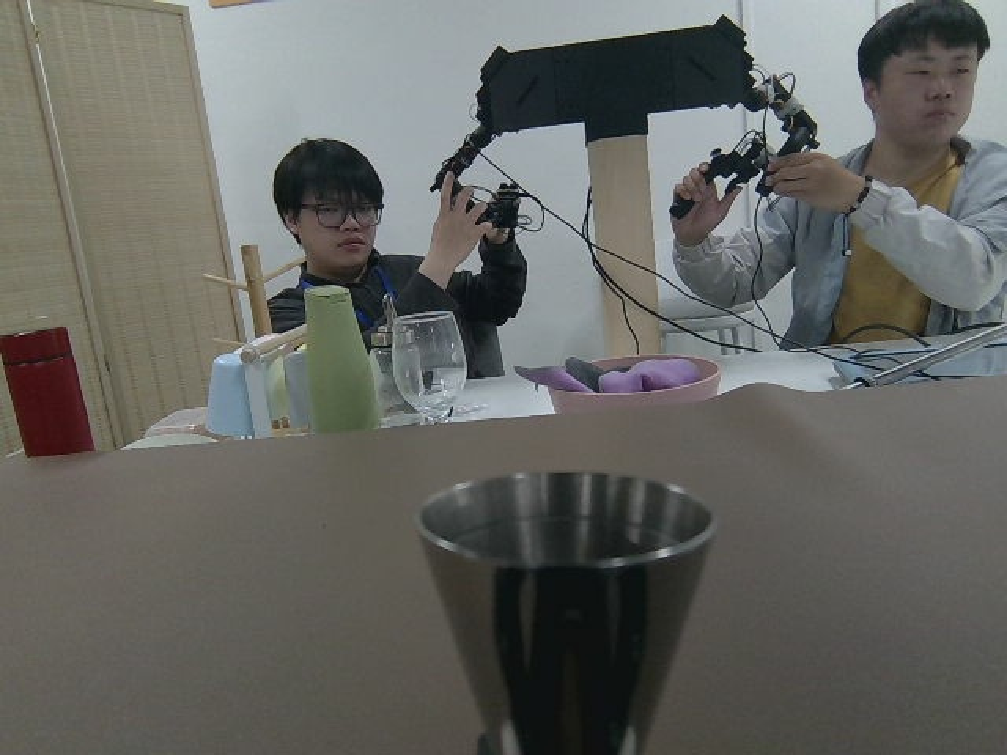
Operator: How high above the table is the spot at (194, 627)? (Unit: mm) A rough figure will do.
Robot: 0 millimetres.
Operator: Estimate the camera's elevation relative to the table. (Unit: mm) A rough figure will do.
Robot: 180 millimetres.
